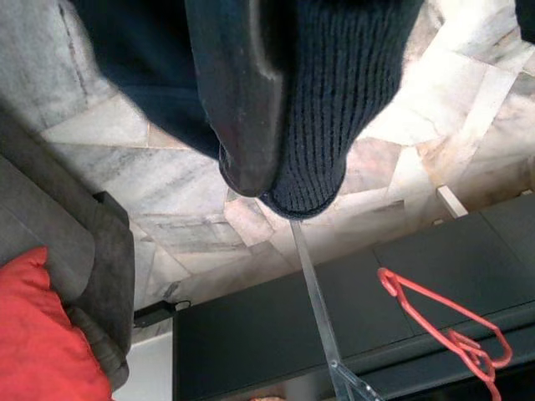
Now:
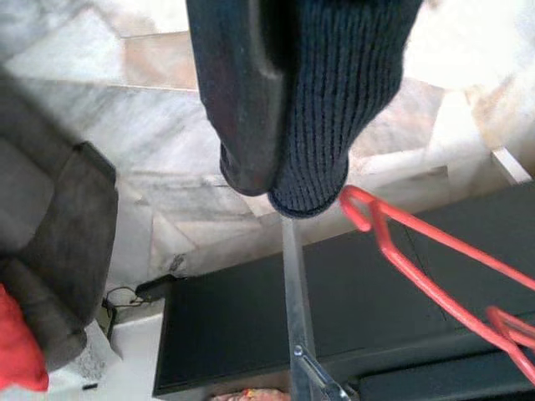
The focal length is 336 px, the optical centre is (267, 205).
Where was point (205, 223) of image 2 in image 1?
[202, 254]
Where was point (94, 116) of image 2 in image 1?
[115, 171]
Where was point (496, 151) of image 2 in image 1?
[440, 188]
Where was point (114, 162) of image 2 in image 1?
[126, 207]
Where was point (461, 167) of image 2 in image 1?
[415, 200]
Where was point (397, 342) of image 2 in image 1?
[378, 349]
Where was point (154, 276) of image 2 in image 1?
[148, 302]
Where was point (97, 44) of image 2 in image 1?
[126, 116]
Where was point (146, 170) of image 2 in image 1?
[154, 213]
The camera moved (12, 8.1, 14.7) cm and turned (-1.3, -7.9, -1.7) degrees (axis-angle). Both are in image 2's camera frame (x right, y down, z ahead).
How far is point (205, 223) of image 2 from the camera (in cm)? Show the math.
Same point in image 1: (202, 254)
Lens distortion: small
Without the rotation = (202, 254) rotated by (1.3, 7.9, 1.7) degrees = (248, 244)
Disparity in x = 248 − 205 = 43 px
Pixels from centre = 248 − 267 = -19 px
Depth = (focal length × move right − pixels from centre × move ahead) ÷ disparity = (336 × 12 − (-19) × 14.7) ÷ 43 = (4032 − (-279.3)) ÷ 43 = 4311.3 ÷ 43 = 100.3 cm
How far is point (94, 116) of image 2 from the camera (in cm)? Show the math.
Same point in image 1: (115, 171)
Lens distortion: small
Without the rotation = (115, 171) rotated by (1.3, 7.9, 1.7) degrees = (169, 162)
Disparity in x = 169 − 94 = 75 px
Pixels from centre = 169 − 267 = -98 px
Depth = (focal length × move right − pixels from centre × move ahead) ÷ disparity = (336 × 12 − (-98) × 14.7) ÷ 75 = (4032 − (-1440.6)) ÷ 75 = 5472.6 ÷ 75 = 73.0 cm
